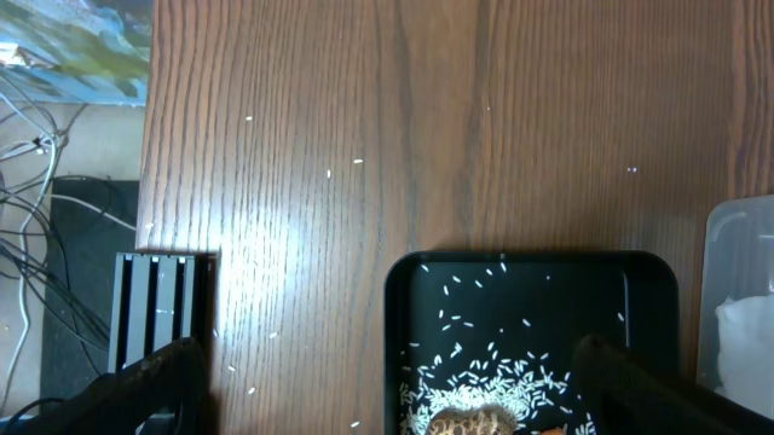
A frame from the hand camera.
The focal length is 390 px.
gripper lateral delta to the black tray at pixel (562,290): right: 12.7cm
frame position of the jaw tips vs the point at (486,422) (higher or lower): higher
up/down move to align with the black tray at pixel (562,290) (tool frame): down: 10.1cm
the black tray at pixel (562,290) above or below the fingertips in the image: above
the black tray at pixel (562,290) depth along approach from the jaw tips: 16.4cm
